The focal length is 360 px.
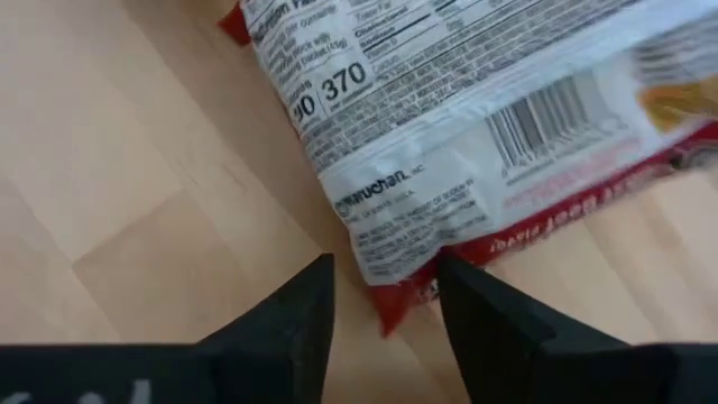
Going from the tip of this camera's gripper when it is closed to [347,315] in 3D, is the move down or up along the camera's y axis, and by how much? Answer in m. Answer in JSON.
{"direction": "down", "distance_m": 0.021}

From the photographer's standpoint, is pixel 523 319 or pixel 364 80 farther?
pixel 364 80

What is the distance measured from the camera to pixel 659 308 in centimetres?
13.8

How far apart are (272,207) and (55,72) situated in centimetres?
8.9

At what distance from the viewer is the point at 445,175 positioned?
3.66 inches

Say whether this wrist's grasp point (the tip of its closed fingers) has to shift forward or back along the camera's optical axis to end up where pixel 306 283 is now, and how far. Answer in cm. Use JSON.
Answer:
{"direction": "back", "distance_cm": 2.7}

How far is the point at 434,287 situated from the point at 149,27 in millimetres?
133

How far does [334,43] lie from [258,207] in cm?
6.4

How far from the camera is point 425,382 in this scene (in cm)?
13.0

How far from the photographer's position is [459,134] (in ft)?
0.297

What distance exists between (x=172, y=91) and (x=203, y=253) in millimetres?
58

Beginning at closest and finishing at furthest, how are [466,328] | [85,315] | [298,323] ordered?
[298,323], [466,328], [85,315]

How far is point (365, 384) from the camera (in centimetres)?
12.9

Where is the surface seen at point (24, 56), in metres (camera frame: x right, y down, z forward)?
(-0.115, -0.051, 0.125)

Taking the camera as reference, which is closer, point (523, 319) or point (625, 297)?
point (523, 319)

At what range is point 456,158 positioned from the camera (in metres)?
0.092

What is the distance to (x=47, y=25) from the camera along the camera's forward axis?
126 millimetres

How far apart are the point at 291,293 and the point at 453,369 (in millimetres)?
84

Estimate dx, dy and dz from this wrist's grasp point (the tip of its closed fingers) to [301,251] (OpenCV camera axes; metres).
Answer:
(-0.030, -0.002, 0.020)

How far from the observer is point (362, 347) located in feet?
0.424

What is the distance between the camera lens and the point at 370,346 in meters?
0.129

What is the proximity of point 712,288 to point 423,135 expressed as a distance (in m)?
0.141

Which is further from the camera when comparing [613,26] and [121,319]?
[121,319]

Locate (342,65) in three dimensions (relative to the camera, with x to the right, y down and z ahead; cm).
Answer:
(-0.3, -3.4, 8.9)

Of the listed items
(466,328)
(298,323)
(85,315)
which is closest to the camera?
(298,323)

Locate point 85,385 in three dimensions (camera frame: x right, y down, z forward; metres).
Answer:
(-0.026, 0.018, 0.035)

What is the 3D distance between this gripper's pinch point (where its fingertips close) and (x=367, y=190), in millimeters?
28
